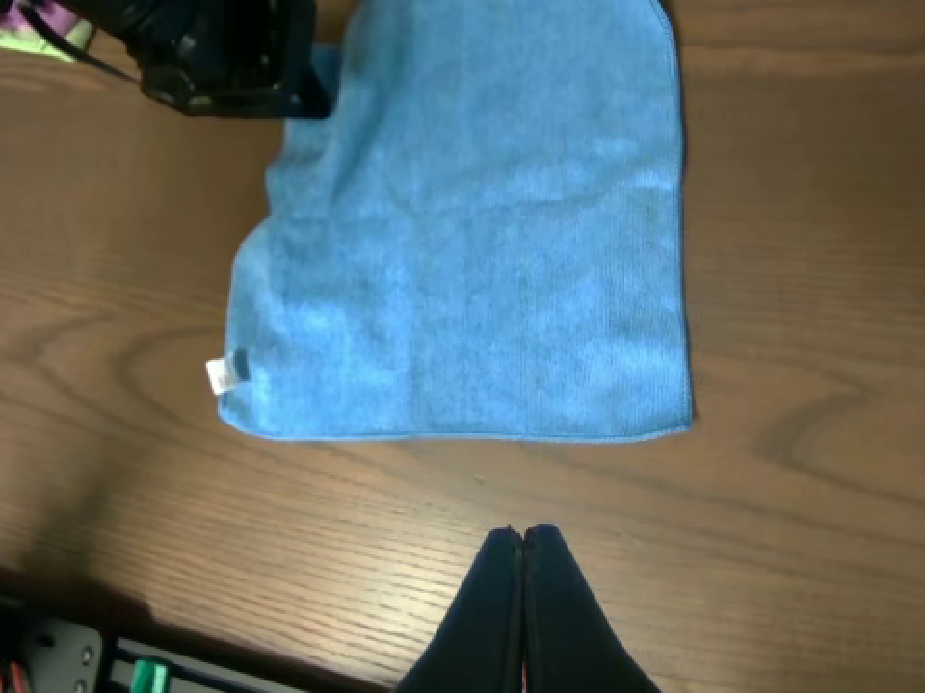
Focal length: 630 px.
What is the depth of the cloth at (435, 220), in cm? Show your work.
True size ≈ 27.6 cm
Edge pixels: (266, 220), (681, 220)
Apparent size = 681 - 266 = 415 px
Depth = focal length · true size / apparent size = 630 · 27.6 / 415 = 41.9 cm
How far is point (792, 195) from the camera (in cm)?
35.1
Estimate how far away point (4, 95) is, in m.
0.522
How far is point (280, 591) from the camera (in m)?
0.390
